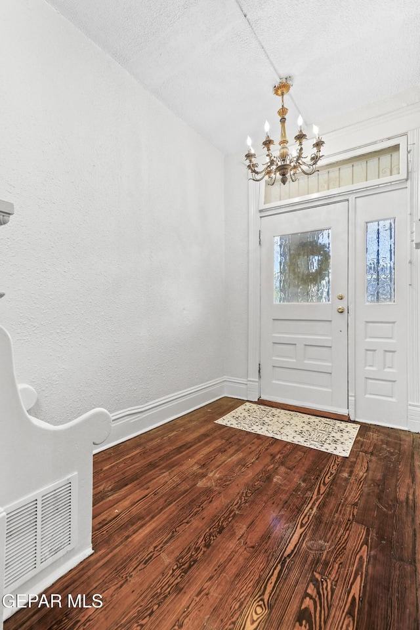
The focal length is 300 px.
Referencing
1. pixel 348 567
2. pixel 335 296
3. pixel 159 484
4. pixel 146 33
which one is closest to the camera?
pixel 348 567

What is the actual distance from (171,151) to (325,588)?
10.0 ft

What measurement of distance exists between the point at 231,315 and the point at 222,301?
0.66ft

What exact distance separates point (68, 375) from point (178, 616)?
53.9 inches

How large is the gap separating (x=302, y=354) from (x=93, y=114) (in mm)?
2678

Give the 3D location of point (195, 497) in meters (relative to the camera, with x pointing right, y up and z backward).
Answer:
(-0.08, -0.93, -1.52)

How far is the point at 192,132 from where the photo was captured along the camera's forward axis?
2988mm

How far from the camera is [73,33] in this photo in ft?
6.32

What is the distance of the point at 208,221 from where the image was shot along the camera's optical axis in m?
3.21

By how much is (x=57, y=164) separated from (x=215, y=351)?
2241mm

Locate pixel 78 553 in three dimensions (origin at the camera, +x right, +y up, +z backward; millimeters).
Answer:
(-491, -890, -1110)

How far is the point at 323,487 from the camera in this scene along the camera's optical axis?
1.62 m

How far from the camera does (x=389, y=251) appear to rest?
8.59 feet

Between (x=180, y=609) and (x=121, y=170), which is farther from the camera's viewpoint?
(x=121, y=170)

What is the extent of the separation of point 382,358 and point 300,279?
1.05 meters

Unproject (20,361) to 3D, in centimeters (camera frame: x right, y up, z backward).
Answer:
(-105, -26, -165)

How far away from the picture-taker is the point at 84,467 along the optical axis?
3.75 ft

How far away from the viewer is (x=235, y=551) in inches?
46.1

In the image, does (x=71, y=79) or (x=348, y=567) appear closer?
(x=348, y=567)

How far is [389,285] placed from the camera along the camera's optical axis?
2611 millimetres

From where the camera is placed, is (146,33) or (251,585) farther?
(146,33)

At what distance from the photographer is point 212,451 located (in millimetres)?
2059

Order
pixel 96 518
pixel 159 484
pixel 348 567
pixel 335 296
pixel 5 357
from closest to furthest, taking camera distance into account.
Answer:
pixel 5 357, pixel 348 567, pixel 96 518, pixel 159 484, pixel 335 296
